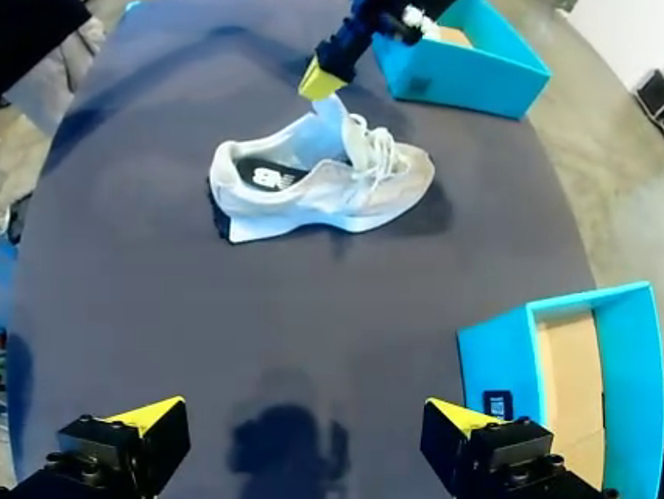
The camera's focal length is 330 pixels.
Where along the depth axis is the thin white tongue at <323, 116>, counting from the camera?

~334 mm

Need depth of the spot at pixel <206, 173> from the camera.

~432 mm

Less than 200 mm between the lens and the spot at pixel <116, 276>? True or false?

false

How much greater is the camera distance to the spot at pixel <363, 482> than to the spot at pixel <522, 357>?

~44 mm

